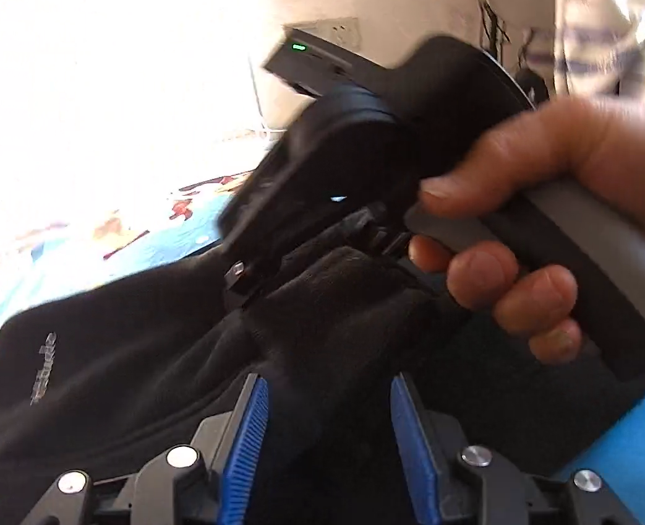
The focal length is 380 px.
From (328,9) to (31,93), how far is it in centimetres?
74.0

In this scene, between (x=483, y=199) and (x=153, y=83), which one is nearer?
(x=483, y=199)

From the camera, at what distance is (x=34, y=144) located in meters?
0.73

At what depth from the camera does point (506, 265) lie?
10.2 centimetres

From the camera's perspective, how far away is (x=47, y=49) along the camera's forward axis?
616mm

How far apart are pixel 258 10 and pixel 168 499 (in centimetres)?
90.9

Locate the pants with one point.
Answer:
(116, 379)

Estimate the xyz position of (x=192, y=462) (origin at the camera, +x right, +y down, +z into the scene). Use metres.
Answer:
(-0.029, 0.044, 0.073)

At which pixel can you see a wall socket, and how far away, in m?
(336, 30), 0.769 m

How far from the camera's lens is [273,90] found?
81.6 cm

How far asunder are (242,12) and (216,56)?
0.393 ft

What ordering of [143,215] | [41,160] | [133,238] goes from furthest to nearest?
[41,160] > [143,215] > [133,238]

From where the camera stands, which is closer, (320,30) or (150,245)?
(150,245)

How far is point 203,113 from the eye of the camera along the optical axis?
80.8cm

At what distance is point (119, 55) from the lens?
0.68m

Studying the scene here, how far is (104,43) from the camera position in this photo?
0.65 meters

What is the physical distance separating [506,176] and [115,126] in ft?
2.98

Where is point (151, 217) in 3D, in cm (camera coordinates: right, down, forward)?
(-23.8, -6.5, 49.0)

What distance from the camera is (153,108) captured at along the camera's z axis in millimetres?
766
